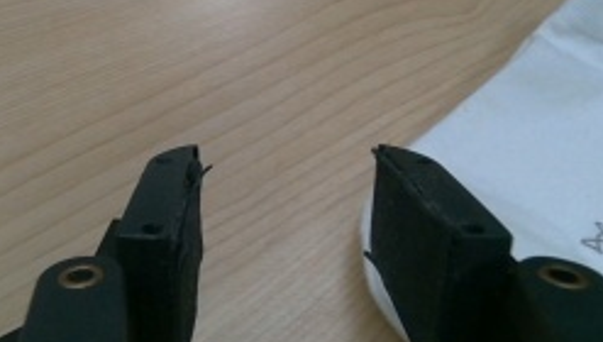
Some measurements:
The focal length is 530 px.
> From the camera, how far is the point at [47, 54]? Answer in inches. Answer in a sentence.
The point at [47, 54] has a depth from the camera of 7.8 in.
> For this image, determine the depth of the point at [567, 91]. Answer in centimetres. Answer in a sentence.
The distance from the camera to the point at [567, 91] is 20.5 cm.
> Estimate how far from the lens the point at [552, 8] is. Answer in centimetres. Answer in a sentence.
The range from the camera to the point at [552, 8] is 24.6 cm.
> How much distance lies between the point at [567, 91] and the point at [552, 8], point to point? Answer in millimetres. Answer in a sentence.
From the point at [567, 91] to the point at [552, 8] it is 60 mm.
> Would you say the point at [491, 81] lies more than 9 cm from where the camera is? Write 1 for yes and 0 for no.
1
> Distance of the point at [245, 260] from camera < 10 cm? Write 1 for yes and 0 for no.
0
